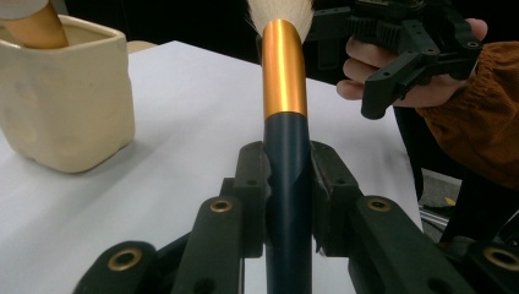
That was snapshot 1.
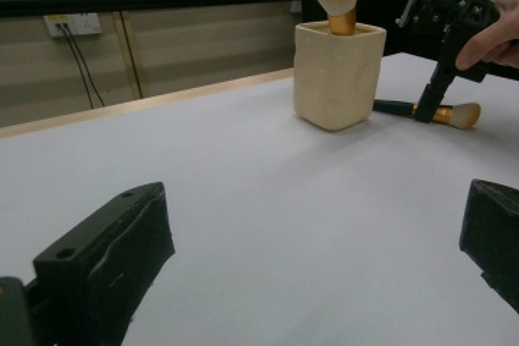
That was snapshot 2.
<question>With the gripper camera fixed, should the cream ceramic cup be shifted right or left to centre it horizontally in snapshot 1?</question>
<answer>right</answer>
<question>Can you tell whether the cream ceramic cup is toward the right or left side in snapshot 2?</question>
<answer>right</answer>
